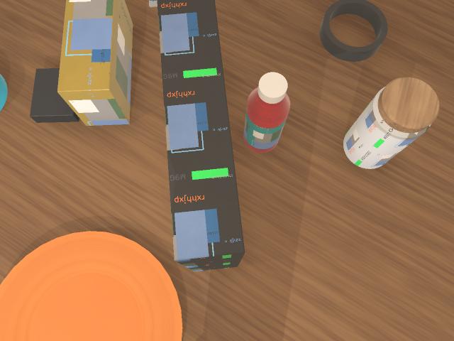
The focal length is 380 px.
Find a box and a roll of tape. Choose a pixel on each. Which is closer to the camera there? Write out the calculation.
Box: pixel (198, 138), depth ≈ 31.9 cm
Roll of tape: pixel (360, 11), depth ≈ 58.1 cm
Compare the depths: 31.9 < 58.1
Closer: box
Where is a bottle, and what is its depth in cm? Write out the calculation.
Location: (266, 113)
Edges: (246, 109), (287, 115)
Span in pixels = √((287 - 246)² + (115 - 109)²) = 41 px
Real span ≈ 4.7 cm
Distance from the camera = focal length · real span / span in pixels = 380 · 4.7 / 41 = 43.6 cm
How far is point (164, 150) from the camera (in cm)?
52.5
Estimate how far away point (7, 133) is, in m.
0.532
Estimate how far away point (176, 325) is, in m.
0.445
